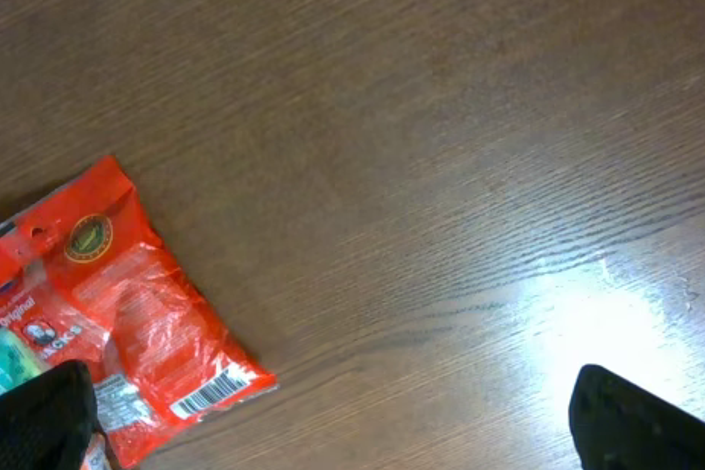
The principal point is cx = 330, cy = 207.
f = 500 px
How is the orange pack positioned relative to the camera? Give its x, y, z in centimetres, where the axes are x right, y down, z forward.

-13.9, 3.8, 26.5

In the camera frame (x right, y down, z forward), what are the coordinates of the barcode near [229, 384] if the origin is placed at the point where the gripper's fingertips meet? Use centimetres.

-5.8, 6.7, 19.0

